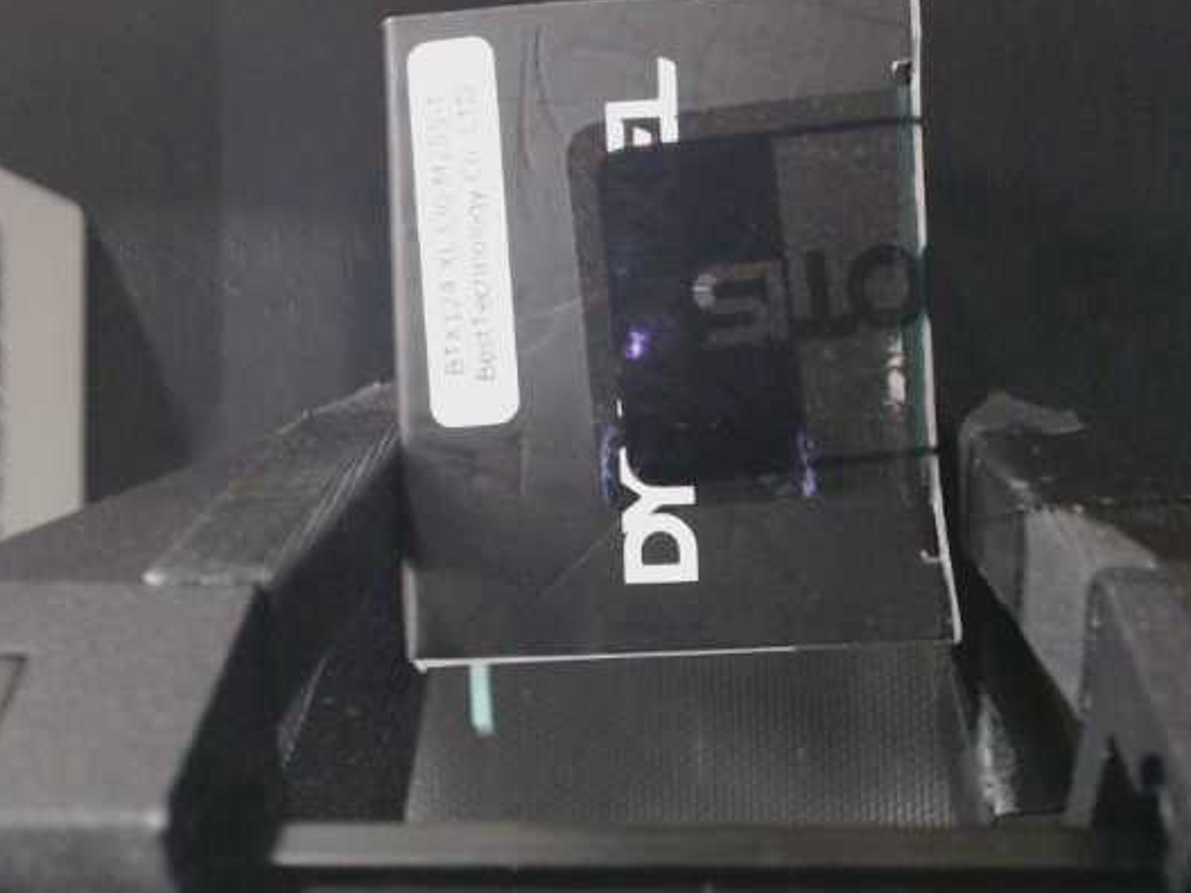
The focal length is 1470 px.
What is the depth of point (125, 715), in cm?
7.9
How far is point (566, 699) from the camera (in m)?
0.18
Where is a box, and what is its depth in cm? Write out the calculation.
Location: (663, 337)
Opposite edges: (397, 337), (925, 311)
Size in the image = √((925 - 397)² + (337 - 311)²) = 529 px
Real size ≈ 4.4 cm
Distance = focal length · real size / size in the image = 1470 · 4.4 / 529 = 12.2 cm
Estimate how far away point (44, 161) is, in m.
0.20
